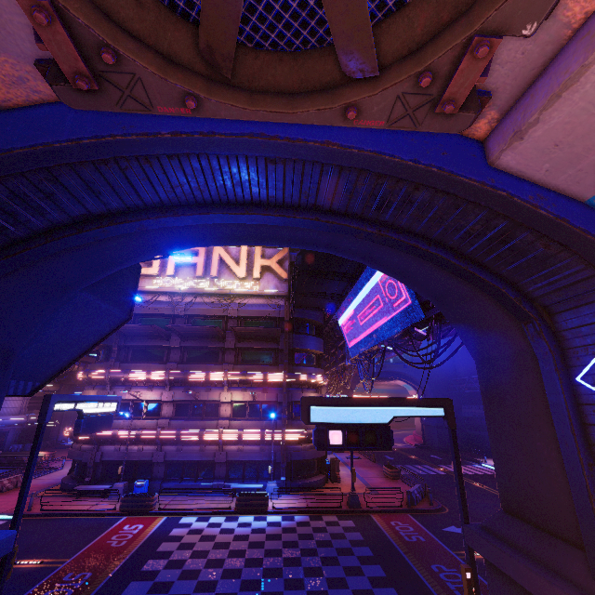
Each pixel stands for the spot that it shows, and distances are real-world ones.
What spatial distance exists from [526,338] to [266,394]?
73.7ft

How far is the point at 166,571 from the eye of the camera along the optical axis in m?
13.4

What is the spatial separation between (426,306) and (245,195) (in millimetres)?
10749

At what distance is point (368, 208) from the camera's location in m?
6.55

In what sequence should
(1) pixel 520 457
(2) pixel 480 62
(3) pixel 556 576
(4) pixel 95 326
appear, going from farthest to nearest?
(4) pixel 95 326
(1) pixel 520 457
(3) pixel 556 576
(2) pixel 480 62

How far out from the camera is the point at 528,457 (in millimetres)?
7016

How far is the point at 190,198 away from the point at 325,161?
3205 mm

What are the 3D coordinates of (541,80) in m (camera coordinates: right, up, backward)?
(3.29, 2.93, -4.02)

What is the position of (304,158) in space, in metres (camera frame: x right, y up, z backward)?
(0.12, 2.41, -5.16)

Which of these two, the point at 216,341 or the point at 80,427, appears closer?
the point at 80,427

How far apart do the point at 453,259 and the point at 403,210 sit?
5.51 ft

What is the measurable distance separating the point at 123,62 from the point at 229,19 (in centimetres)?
128

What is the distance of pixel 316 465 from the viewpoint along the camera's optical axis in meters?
27.2

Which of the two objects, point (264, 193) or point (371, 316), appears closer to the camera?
point (264, 193)

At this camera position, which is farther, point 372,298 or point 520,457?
point 372,298

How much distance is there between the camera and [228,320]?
2898 cm

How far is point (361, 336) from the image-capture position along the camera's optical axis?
22531 millimetres

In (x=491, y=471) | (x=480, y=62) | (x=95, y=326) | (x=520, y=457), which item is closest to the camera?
(x=480, y=62)

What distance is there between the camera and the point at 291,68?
12.9 ft

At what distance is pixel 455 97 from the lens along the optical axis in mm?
3645

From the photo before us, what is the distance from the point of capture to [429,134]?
507cm

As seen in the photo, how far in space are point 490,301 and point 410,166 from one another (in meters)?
4.62

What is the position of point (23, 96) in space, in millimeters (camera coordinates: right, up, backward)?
(-4224, 3105, -4590)
